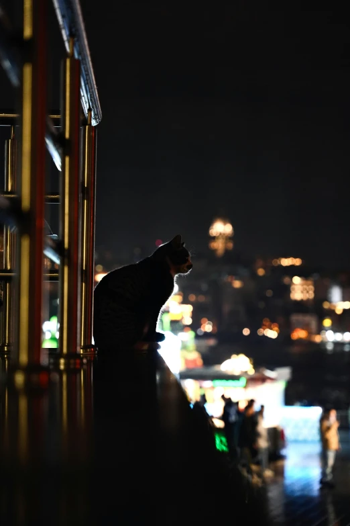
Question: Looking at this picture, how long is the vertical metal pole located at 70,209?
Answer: 0.95 metres

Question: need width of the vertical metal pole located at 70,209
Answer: 0.05 metres

